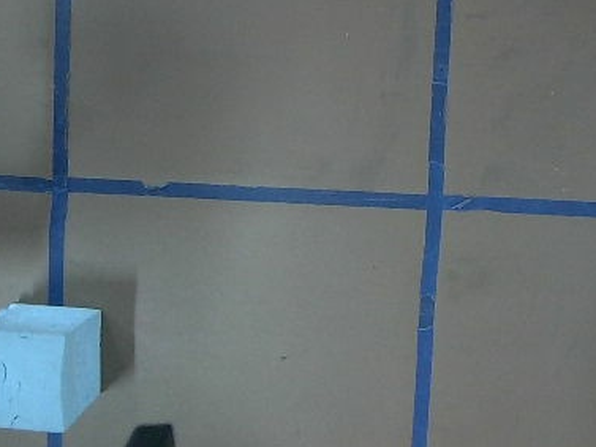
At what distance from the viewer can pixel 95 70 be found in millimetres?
470

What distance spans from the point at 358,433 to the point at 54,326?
20.5cm

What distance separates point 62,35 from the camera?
468 mm

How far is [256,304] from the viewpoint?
1.596ft

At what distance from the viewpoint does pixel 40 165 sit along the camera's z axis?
1.586ft

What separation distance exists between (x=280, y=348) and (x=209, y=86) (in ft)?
0.579

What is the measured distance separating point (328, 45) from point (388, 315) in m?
0.178

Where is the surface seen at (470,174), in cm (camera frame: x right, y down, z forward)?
(10.9, -3.1, 46.1)

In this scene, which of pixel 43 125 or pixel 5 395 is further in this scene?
pixel 43 125

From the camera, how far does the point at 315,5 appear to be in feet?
1.484

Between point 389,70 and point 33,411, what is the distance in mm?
295

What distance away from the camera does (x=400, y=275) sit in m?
0.476

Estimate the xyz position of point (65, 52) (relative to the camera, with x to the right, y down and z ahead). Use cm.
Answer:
(-14.8, -10.9, 47.0)

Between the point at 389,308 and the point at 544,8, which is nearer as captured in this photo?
the point at 544,8

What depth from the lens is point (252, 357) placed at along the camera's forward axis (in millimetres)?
493

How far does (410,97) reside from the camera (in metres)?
0.457

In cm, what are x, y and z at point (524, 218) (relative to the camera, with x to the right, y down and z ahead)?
(14.4, -0.3, 46.3)

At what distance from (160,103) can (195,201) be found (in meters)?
0.066

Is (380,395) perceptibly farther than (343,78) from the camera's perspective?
Yes

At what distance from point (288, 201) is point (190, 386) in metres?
0.140

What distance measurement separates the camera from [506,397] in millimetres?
483
